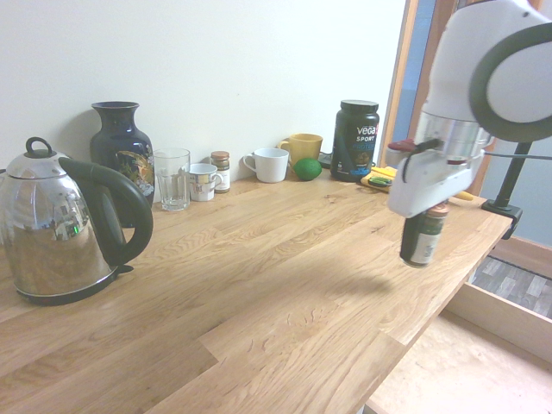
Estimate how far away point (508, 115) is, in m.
0.31
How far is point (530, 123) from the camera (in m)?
0.30
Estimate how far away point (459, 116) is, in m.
0.42
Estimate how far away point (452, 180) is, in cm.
49.5
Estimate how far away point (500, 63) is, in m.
0.31
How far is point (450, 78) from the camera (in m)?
0.41
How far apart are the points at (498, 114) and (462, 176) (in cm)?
21.5
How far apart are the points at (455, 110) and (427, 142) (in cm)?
4.9
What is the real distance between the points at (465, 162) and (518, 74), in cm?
18.2
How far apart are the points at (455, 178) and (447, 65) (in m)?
0.17
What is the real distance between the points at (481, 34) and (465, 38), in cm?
1.6
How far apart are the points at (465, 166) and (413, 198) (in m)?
0.14
